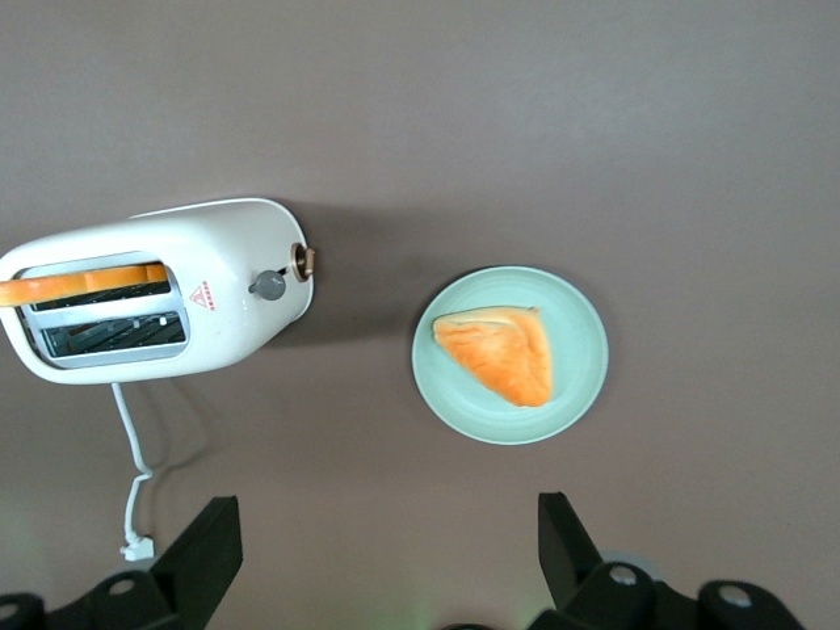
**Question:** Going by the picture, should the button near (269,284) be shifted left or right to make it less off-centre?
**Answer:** Right

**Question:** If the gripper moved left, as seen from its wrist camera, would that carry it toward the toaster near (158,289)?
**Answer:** Yes

